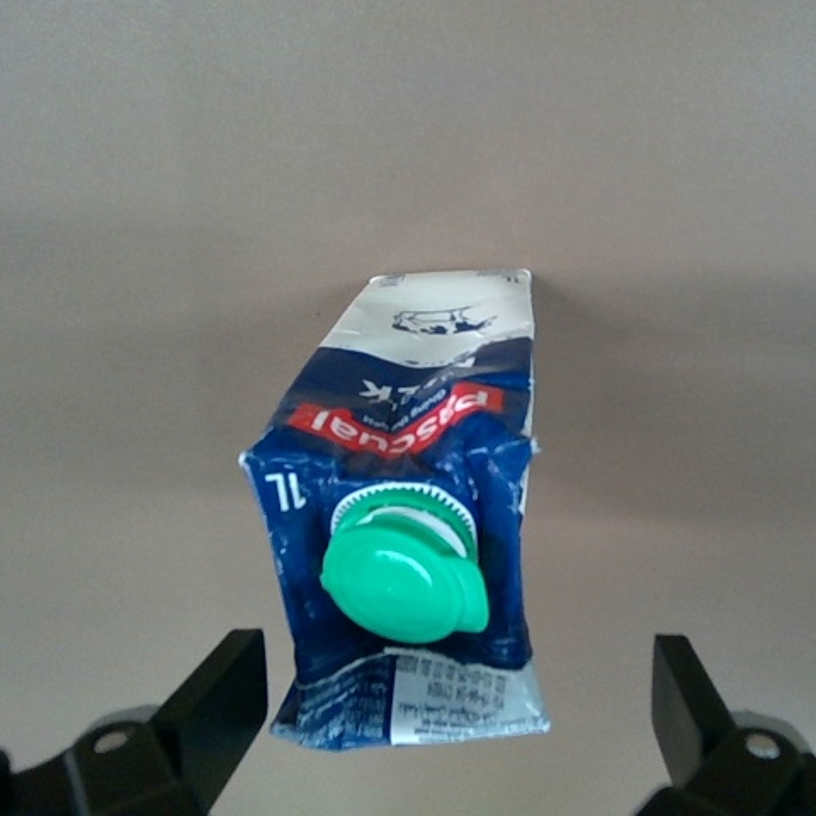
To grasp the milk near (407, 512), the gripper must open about 5.4 cm.
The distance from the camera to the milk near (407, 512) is 12.9 cm.
